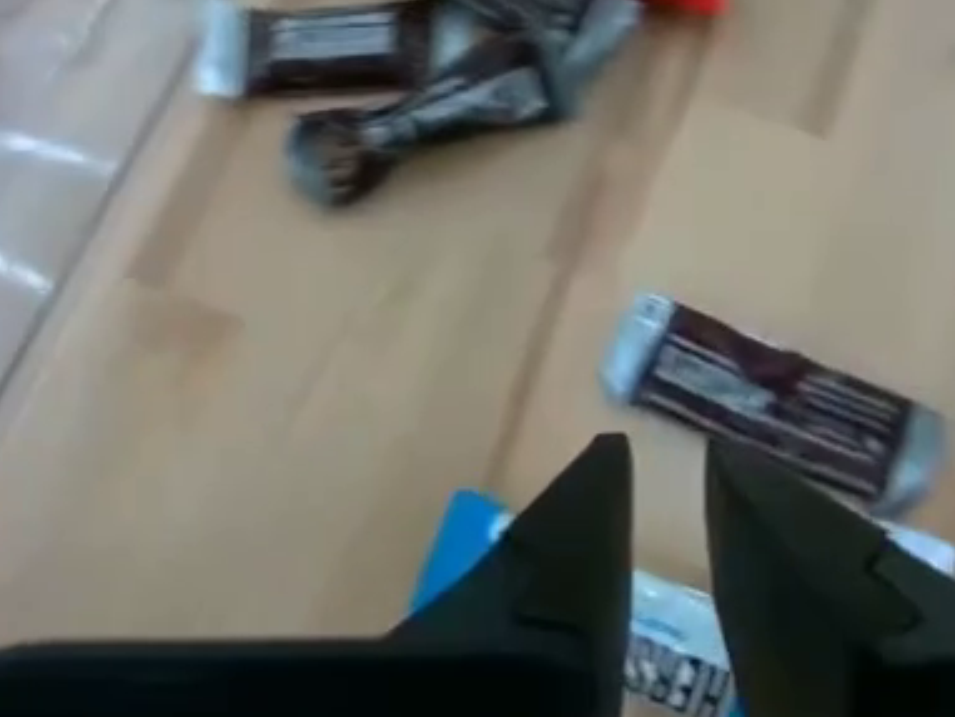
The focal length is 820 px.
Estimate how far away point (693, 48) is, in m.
0.246
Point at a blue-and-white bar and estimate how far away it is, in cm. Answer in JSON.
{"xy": [662, 653], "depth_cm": 19.8}
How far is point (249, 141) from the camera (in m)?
0.238
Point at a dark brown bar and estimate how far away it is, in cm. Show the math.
Location: (775, 402)
Edge pixels: (617, 334), (930, 474)
Span in pixels = sqrt((930 - 617)^2 + (474 - 334)^2) = 343 px
Actual span ≈ 9.0 cm
Distance from the camera = focal length * actual span / span in pixels = 820 * 9.0 / 343 = 21.5 cm
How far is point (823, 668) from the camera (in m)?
0.066
